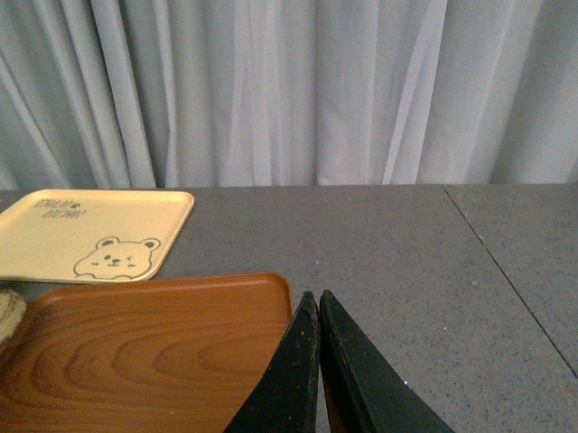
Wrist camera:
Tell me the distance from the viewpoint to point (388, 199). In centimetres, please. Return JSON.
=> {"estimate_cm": 63.3}
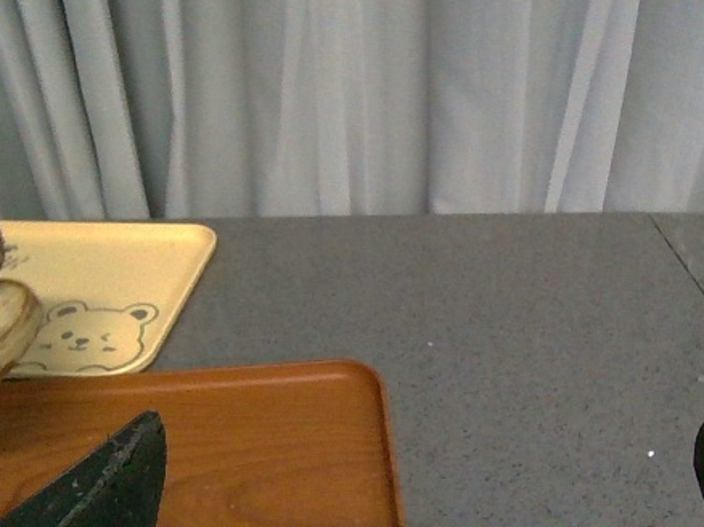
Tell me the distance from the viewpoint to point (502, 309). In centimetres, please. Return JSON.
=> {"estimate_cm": 53.9}
